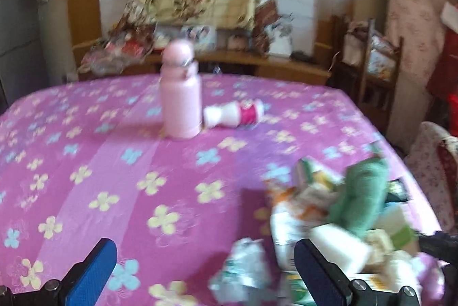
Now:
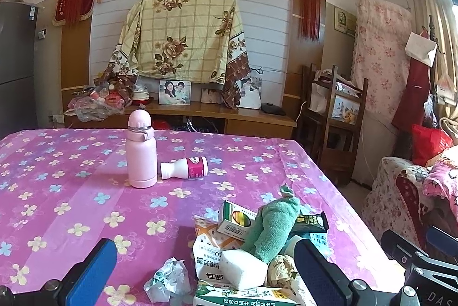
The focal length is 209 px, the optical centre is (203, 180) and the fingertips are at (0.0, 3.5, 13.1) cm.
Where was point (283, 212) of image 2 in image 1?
[377, 177]
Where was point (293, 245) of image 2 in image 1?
[393, 219]
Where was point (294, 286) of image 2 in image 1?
[391, 272]
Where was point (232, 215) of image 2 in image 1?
[313, 177]
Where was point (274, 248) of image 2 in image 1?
[366, 222]
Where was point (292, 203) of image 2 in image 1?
[384, 166]
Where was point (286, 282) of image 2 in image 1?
[380, 267]
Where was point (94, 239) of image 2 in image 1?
[126, 213]
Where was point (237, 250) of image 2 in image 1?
[331, 226]
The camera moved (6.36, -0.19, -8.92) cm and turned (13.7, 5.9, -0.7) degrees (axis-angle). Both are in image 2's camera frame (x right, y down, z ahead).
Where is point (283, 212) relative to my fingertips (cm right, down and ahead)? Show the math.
In image 1: (377, 177)
Lens distortion: too large to triangulate
Depth: about 27.4 cm
Right of the camera: about 11.1 cm
Down from the camera: about 4.4 cm
Offset = (right, down, depth) - fingertips = (11.1, 4.4, 27.4) - (0.0, 3.5, 13.1) = (11.1, 0.9, 14.3) cm
Would closing now pinch that exact spot? no
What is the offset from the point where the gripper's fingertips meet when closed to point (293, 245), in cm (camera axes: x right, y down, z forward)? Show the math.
In image 1: (393, 219)
Lens distortion: too large to triangulate
Depth: about 27.8 cm
Right of the camera: about 13.2 cm
Down from the camera: about 9.6 cm
Offset = (right, down, depth) - fingertips = (13.2, 9.6, 27.8) - (0.0, 3.5, 13.1) = (13.2, 6.1, 14.7) cm
Would closing now pinch that exact spot? no
